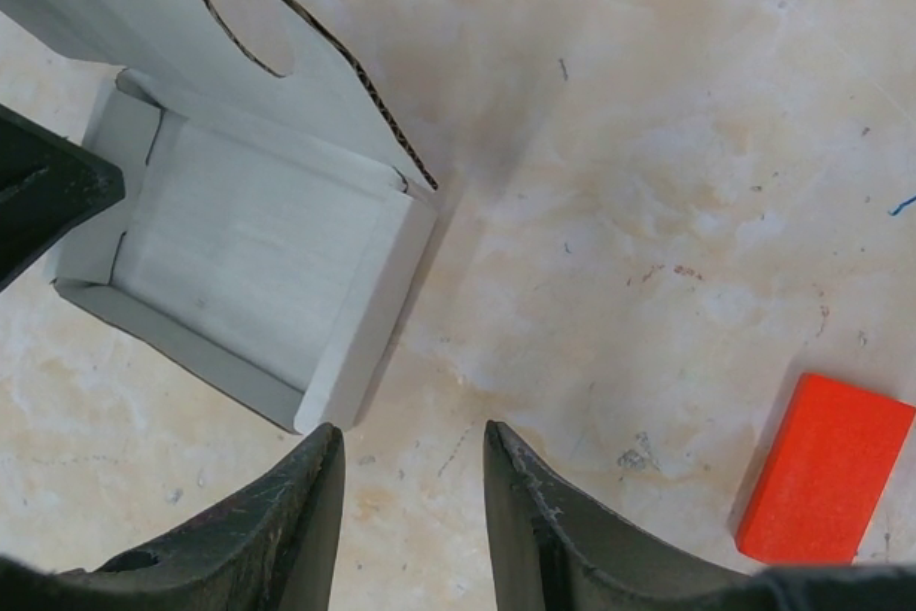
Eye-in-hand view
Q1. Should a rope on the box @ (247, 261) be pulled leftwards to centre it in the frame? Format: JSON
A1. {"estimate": "no"}

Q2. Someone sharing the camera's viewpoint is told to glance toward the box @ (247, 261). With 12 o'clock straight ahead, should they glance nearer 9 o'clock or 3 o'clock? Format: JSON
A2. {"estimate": "9 o'clock"}

